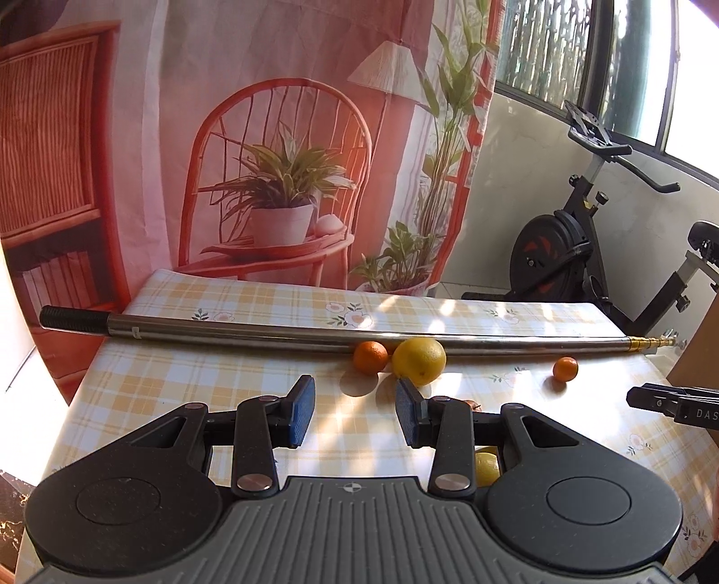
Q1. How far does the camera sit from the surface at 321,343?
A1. Maybe 37.7 cm.

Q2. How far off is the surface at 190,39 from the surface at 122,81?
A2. They're about 11.6 cm apart.

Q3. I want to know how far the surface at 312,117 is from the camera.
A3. Somewhere near 54.8 cm.

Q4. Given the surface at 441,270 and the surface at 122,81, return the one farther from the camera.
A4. The surface at 441,270, I'd say.

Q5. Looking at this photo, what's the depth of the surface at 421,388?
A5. 36.4 cm.

